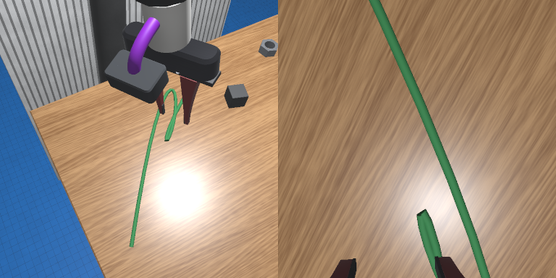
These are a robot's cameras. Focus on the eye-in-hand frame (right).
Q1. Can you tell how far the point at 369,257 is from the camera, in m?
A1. ~0.224 m

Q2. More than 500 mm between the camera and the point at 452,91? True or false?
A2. False

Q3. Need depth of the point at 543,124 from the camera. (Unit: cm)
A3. ~20.7 cm

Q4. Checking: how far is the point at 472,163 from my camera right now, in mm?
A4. ~213 mm

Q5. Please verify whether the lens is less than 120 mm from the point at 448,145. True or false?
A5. False

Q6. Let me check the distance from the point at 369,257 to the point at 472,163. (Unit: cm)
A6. ~9.7 cm

